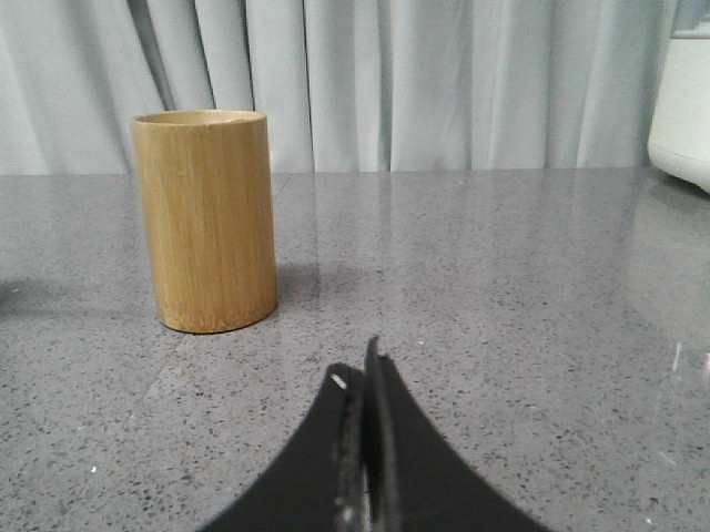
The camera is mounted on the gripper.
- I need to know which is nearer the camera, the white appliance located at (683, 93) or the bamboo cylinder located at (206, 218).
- the bamboo cylinder
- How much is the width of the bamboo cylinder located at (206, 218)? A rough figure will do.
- 8cm
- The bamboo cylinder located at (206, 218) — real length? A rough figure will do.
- 15cm
